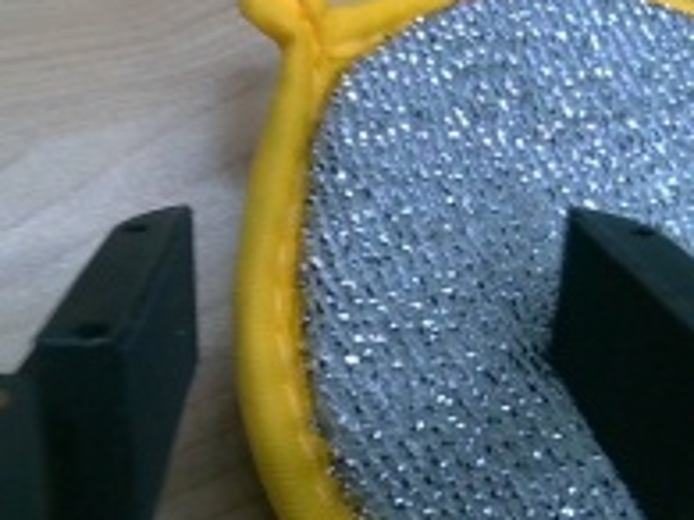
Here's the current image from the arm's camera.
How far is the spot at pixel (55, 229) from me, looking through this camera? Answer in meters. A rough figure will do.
It's 0.13 meters away.
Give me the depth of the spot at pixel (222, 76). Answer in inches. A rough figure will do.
The spot at pixel (222, 76) sits about 6 inches away.
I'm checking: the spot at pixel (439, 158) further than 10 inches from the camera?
No.
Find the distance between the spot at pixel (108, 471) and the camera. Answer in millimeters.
71 millimeters or so.
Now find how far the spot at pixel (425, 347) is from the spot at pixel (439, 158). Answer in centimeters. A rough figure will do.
Around 3 centimeters, point to point.
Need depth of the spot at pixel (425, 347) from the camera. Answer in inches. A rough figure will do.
4 inches or so.
